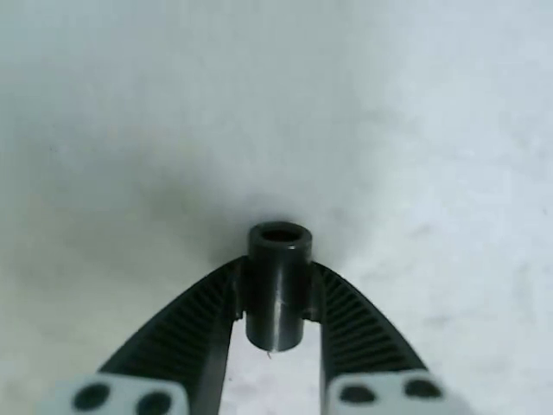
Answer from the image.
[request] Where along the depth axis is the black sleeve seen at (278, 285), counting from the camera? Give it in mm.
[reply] 118
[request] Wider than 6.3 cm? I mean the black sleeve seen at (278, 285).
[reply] No.
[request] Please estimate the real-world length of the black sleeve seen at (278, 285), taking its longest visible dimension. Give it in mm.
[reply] 42
